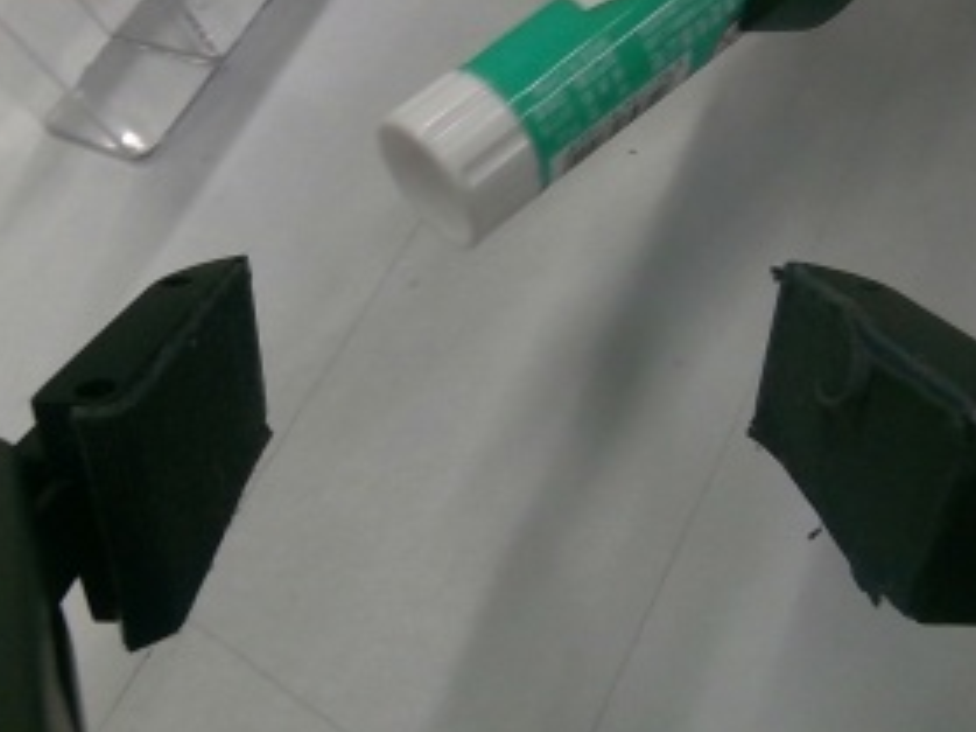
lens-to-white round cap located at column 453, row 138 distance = 114 mm
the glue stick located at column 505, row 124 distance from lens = 115 mm
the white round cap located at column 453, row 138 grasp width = 22 mm
